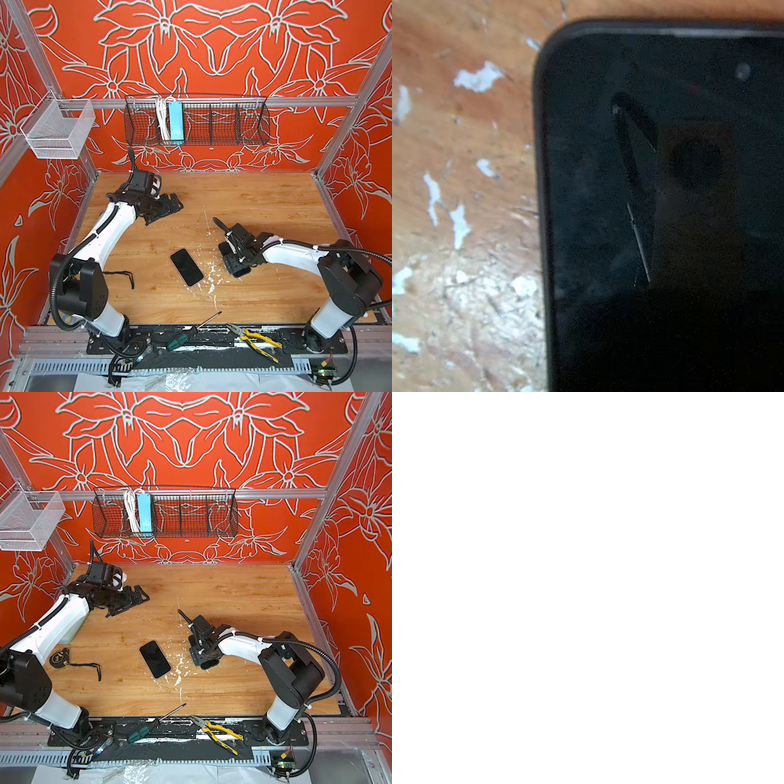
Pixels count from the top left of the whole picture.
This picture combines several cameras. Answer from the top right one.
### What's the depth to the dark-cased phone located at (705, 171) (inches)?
Around 3.0 inches.

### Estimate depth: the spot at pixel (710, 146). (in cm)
Around 7.7 centimeters.

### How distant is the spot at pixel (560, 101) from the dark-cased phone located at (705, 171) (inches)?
Around 1.5 inches.

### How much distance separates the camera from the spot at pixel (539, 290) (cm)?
Around 9.8 centimeters.

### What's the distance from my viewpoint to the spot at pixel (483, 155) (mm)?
Around 100 millimeters.

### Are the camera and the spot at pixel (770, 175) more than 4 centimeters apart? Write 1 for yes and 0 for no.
1

